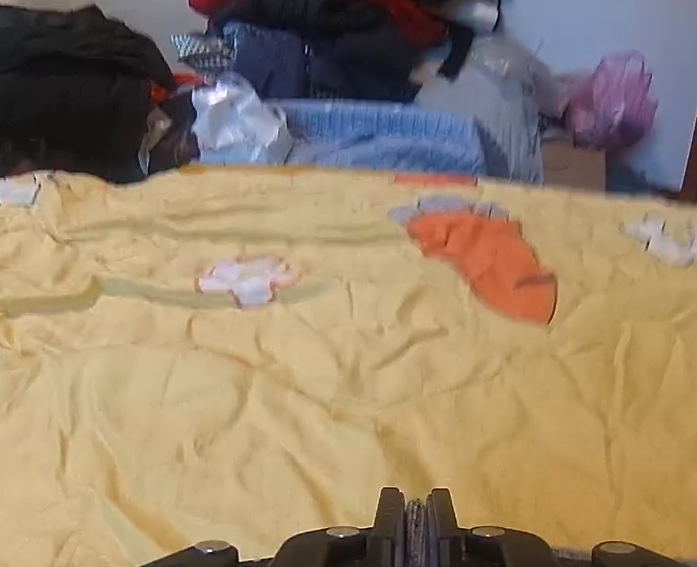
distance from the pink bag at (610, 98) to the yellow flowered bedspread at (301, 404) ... 1782 millimeters
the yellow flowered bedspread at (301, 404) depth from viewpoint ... 260 millimeters
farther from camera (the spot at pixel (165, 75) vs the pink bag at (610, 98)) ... the pink bag at (610, 98)
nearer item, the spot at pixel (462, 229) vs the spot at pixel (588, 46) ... the spot at pixel (462, 229)
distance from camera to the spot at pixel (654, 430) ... 246 millimeters
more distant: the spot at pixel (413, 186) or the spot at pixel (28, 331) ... the spot at pixel (413, 186)
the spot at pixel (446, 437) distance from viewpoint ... 245 millimeters
